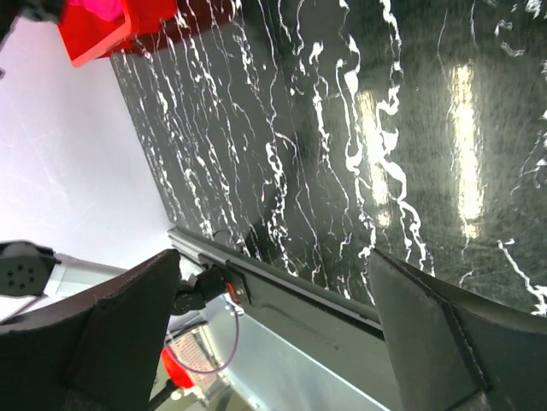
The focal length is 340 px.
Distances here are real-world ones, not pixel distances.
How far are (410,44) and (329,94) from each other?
0.090m

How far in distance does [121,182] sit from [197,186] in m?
0.320

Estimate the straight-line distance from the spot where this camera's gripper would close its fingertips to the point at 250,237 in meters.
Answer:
0.422

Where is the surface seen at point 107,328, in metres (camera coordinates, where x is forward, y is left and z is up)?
(0.084, 0.043, -0.030)

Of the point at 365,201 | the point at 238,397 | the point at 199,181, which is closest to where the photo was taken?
the point at 365,201

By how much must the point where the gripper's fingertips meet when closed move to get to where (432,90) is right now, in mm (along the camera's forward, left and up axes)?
(94, -116, 106)

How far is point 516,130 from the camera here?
0.698 feet

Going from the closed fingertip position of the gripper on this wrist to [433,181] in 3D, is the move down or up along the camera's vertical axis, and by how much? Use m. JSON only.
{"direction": "up", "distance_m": 0.042}

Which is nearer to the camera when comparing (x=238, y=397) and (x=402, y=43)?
(x=402, y=43)

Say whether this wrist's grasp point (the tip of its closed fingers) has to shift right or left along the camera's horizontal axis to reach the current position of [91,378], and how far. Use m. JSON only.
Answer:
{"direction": "left", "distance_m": 0.041}

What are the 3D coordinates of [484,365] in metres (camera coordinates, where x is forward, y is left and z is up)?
(0.066, -0.041, -0.031)

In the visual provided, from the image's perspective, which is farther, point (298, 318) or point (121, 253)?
point (121, 253)

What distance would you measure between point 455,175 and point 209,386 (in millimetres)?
1231

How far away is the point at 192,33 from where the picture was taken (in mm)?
457

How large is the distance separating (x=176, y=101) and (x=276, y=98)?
10.71 inches

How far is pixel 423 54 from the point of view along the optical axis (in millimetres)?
238

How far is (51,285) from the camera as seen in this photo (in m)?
0.499

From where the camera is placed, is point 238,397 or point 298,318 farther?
point 238,397

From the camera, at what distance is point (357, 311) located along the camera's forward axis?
426 millimetres

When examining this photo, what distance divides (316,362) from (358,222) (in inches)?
12.38

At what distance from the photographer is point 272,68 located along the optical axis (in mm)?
363

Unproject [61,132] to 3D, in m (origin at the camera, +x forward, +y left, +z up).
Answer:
(0.767, 0.500, 0.178)

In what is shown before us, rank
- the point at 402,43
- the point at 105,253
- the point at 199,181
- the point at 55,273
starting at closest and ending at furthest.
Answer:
the point at 402,43 < the point at 55,273 < the point at 199,181 < the point at 105,253

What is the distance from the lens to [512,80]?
20.4cm

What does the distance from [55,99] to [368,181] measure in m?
0.763

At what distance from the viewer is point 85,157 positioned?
2.640 feet

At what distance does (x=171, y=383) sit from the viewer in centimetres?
140.7
